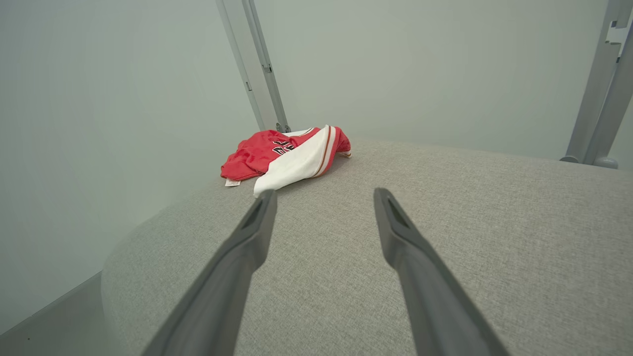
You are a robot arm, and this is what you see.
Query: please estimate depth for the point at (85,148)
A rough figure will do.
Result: 63 centimeters.
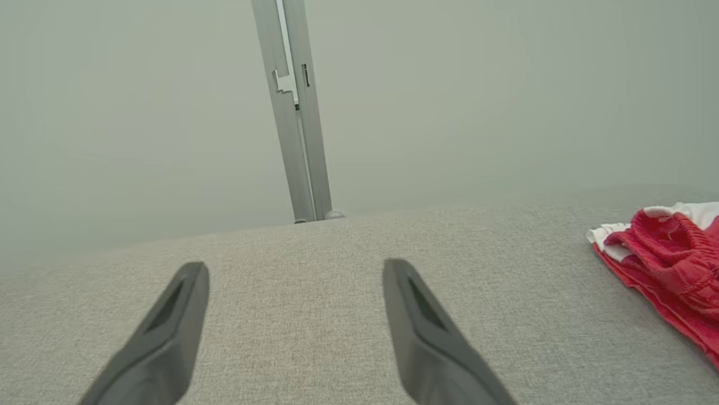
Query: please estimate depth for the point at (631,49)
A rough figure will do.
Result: 67 centimeters.
